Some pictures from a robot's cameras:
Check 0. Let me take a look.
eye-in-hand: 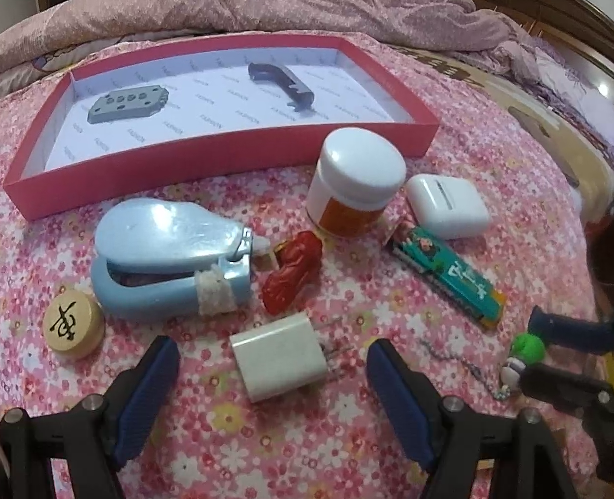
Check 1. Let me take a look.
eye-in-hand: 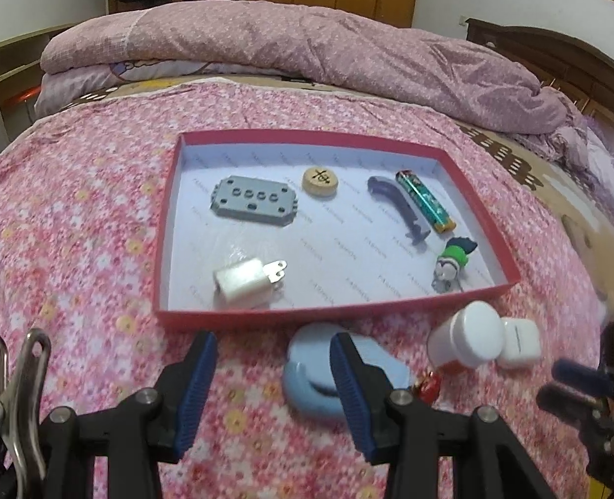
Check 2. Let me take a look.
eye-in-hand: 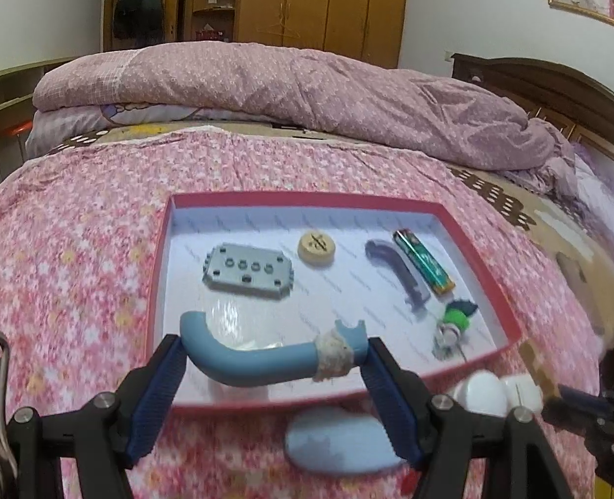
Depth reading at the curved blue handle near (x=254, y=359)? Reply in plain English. Depth: 9.9 centimetres.
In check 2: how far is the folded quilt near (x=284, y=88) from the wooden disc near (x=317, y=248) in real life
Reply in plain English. They're about 55.6 centimetres apart.
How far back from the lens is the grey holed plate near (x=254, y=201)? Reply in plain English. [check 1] Roughly 23.1 centimetres from the viewpoint.
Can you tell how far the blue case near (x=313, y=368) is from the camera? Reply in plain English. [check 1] About 15.9 centimetres.
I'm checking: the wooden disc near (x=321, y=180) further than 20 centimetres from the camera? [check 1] Yes
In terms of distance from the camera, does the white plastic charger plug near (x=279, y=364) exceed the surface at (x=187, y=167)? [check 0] No
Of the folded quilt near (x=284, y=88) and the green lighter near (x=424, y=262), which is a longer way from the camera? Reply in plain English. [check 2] Farther: the folded quilt
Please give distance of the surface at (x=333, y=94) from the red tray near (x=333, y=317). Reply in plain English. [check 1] About 50.6 centimetres, straight-line.
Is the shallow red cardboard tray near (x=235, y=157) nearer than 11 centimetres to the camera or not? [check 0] No
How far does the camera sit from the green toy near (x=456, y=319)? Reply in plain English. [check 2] Depth: 21.5 centimetres.
